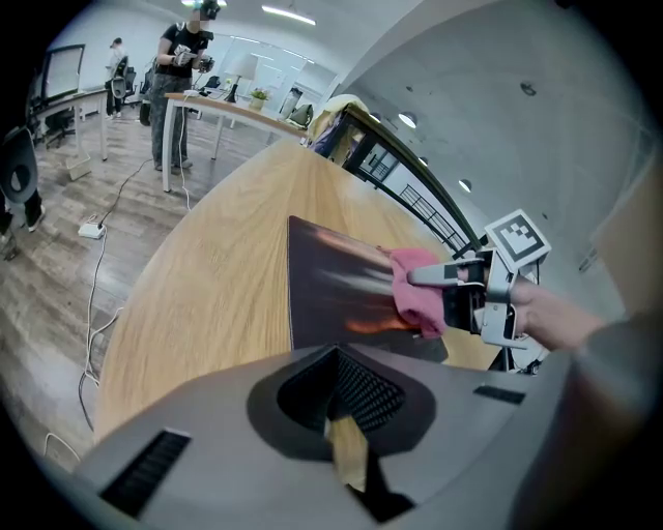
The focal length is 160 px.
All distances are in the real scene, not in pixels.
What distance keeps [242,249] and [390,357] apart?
13.6 centimetres

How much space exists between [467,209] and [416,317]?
6.835m

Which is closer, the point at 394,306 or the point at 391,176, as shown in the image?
the point at 394,306

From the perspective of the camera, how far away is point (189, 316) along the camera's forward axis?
7.2 centimetres

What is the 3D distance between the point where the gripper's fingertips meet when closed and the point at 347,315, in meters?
0.032

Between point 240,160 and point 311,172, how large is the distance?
7.176 feet

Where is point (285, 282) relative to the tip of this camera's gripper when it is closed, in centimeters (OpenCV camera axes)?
(-4.7, -4.0, 1.7)

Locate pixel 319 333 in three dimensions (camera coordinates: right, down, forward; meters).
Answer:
(-0.009, 0.052, 0.114)

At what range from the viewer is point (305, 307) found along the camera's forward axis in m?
0.122

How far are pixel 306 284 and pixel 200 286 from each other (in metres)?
0.083

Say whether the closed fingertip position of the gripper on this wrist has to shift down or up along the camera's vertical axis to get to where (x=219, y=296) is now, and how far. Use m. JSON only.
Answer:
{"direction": "up", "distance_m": 0.033}

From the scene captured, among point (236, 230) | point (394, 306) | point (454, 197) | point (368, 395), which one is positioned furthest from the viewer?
point (454, 197)

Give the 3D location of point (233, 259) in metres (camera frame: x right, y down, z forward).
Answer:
(-0.078, -0.006, 0.112)

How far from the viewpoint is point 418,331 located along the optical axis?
0.184 meters

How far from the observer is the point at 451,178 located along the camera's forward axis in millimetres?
4483

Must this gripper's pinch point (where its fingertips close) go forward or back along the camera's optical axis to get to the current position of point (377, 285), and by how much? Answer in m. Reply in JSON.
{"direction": "forward", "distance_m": 0.086}

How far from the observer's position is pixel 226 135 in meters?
1.995

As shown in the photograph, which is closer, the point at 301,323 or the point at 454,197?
the point at 301,323

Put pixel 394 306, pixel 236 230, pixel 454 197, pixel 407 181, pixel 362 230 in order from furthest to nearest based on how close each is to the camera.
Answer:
pixel 407 181
pixel 454 197
pixel 362 230
pixel 394 306
pixel 236 230

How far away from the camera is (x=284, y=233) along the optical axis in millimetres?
163

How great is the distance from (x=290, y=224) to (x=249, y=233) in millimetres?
54

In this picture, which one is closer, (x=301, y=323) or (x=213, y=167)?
(x=301, y=323)

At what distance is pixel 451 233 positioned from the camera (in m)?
5.158

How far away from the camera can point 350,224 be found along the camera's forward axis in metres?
0.268

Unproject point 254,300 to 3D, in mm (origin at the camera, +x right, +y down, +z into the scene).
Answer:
(-55, 25, 103)

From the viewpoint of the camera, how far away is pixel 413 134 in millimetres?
4352

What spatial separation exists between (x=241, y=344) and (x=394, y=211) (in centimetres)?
64.6
